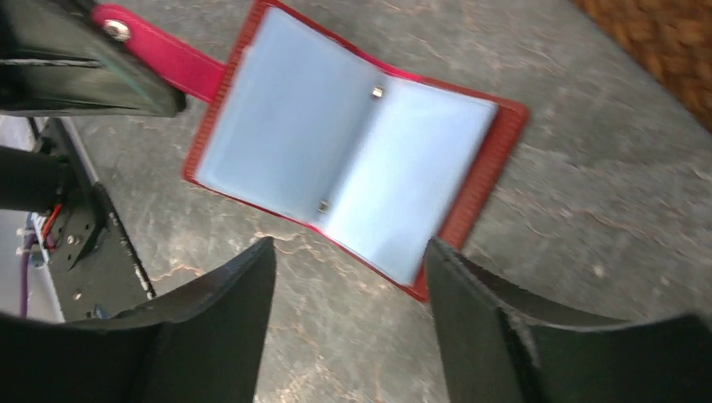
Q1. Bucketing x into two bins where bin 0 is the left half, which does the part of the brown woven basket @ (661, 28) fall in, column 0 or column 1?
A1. column 1

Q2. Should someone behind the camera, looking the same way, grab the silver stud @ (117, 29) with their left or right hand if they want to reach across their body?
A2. right

